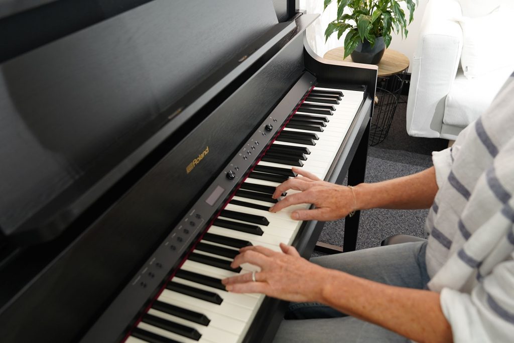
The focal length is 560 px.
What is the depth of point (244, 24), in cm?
112.7
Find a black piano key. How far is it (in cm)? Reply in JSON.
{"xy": [181, 313], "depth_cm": 86.8}
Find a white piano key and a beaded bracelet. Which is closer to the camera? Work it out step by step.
White piano key: at (206, 305), depth ≈ 88.2 cm
Beaded bracelet: at (355, 202), depth ≈ 108.3 cm
Depths: 88.2 < 108.3
Closer: white piano key
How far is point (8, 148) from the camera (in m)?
0.770
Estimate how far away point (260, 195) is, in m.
1.041
